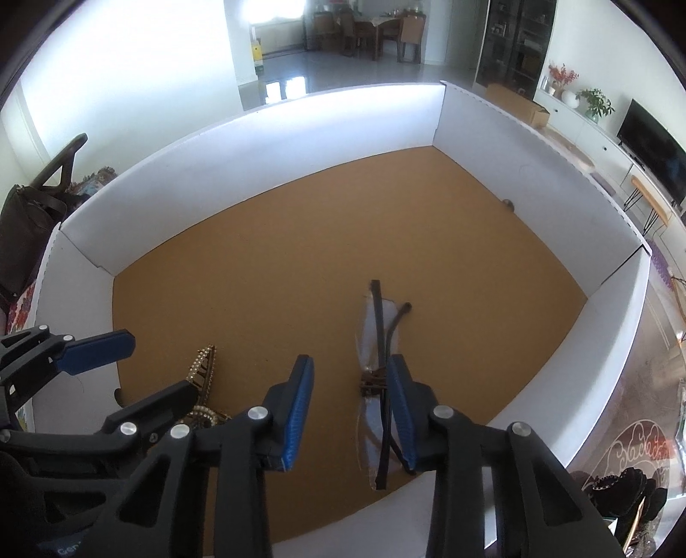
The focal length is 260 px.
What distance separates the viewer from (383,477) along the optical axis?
0.464 ft

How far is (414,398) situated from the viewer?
0.088 meters

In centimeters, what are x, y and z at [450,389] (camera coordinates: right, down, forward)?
(7.3, 6.7, 17.0)

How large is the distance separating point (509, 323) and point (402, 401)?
0.515ft

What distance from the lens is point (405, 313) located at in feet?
0.653

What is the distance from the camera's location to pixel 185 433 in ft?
0.214

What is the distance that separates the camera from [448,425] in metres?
0.072

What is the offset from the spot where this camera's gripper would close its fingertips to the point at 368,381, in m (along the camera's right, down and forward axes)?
(0.013, 0.023, 0.045)

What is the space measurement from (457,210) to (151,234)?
335 millimetres

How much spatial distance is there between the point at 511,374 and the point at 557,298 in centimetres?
10.4

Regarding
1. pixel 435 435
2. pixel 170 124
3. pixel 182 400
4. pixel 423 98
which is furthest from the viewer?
pixel 170 124

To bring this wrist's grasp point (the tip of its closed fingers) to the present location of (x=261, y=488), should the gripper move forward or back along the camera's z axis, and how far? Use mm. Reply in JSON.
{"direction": "back", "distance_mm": 74}

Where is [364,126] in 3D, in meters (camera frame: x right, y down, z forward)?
(0.020, -0.195, 0.261)

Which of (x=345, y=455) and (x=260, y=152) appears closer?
(x=345, y=455)

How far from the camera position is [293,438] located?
0.079 metres

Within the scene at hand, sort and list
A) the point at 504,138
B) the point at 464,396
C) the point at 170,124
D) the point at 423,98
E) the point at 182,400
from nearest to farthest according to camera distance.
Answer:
the point at 182,400 < the point at 464,396 < the point at 504,138 < the point at 423,98 < the point at 170,124

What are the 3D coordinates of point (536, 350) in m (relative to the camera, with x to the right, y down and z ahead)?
(0.161, 0.047, 0.179)

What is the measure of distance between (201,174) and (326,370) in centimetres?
22.1

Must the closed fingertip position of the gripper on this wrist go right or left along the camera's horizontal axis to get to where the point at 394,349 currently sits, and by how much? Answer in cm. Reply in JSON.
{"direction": "right", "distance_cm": 3.2}

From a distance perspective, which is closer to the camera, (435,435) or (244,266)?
(435,435)

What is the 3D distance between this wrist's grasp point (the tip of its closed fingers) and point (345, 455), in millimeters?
71

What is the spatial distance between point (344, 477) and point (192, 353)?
148 millimetres

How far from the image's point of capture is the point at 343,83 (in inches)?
78.67

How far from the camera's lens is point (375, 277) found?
215mm

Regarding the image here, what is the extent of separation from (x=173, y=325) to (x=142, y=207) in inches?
5.18

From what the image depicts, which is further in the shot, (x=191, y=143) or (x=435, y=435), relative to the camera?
(x=191, y=143)

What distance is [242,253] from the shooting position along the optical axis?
0.230 m
